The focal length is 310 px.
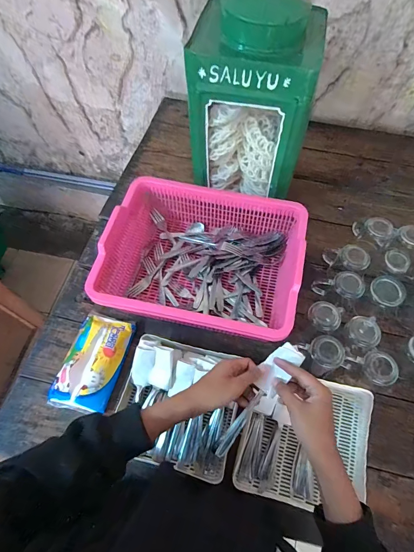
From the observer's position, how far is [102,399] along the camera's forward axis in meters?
0.580

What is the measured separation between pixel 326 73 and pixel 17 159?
1.428 metres

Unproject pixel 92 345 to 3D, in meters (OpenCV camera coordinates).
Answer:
(-0.222, 0.137, 0.616)

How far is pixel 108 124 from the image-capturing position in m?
1.305

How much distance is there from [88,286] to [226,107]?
16.72 inches

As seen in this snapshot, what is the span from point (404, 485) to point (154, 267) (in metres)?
0.636

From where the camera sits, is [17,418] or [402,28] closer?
[17,418]

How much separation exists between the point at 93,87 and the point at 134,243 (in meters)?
0.768

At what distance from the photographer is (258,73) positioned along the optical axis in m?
0.548

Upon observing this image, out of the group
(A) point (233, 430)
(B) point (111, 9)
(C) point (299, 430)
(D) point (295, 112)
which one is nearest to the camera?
(C) point (299, 430)

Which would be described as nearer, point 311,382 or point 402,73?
point 311,382

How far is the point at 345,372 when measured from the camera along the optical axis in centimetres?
61.2

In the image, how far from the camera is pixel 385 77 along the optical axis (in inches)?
34.41

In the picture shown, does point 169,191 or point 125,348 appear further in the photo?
point 169,191

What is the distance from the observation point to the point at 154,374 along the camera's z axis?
563 mm

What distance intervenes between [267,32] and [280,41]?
30 mm

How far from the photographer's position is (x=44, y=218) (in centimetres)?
175.2

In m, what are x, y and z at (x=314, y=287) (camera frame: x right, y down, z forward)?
(0.237, 0.028, 0.678)

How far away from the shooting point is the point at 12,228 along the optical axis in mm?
1720

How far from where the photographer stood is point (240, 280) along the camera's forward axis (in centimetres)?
67.6

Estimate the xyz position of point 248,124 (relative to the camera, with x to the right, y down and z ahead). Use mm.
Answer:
(85, -303, 657)

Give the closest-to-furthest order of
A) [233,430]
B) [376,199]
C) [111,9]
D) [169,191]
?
[233,430], [169,191], [376,199], [111,9]

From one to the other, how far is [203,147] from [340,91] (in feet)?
1.744
